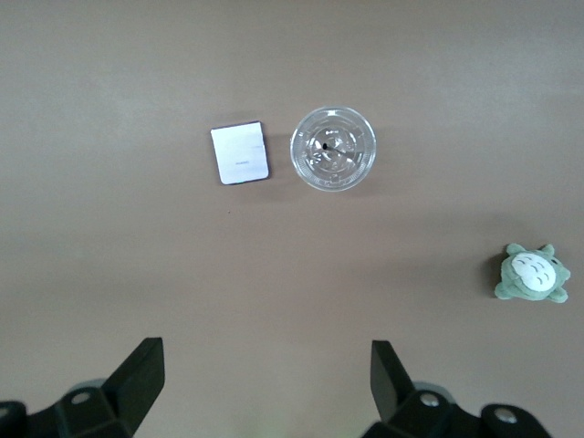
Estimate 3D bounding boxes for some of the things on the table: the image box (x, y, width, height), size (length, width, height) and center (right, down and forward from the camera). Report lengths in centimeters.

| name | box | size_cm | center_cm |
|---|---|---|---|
| green plush toy | [495, 244, 75, 59] | [10.2, 8.3, 6.9] | [38.3, 8.7, 55.1] |

